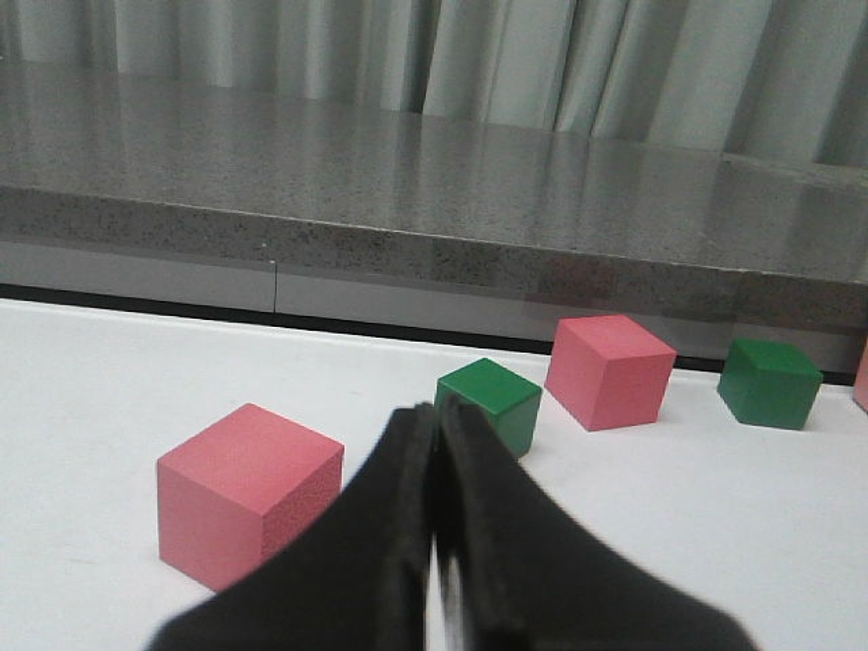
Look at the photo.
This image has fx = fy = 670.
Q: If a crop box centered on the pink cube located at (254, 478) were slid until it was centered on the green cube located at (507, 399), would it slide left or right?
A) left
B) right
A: B
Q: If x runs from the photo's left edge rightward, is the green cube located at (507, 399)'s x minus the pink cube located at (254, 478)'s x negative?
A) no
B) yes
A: A
